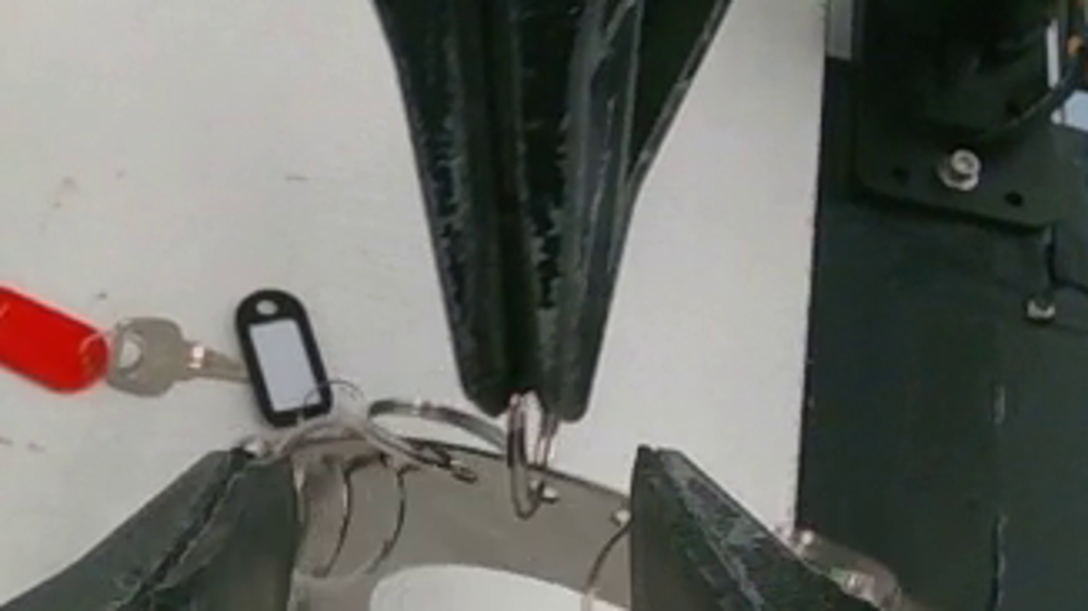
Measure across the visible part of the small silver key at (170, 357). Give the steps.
Actual span ≈ 3.2 cm
Endpoints: (111, 357), (228, 357)
Apparent span = 228 - 111 = 117 px
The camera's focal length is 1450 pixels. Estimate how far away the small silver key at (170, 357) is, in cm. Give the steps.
Depth = focal length × actual span / apparent span = 1450 × 3.2 / 117 = 39.7 cm
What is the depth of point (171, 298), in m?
0.418
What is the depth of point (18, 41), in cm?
45.4
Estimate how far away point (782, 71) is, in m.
0.489
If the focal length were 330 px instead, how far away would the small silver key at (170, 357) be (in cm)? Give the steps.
Depth = focal length × actual span / apparent span = 330 × 3.2 / 117 = 9.0 cm
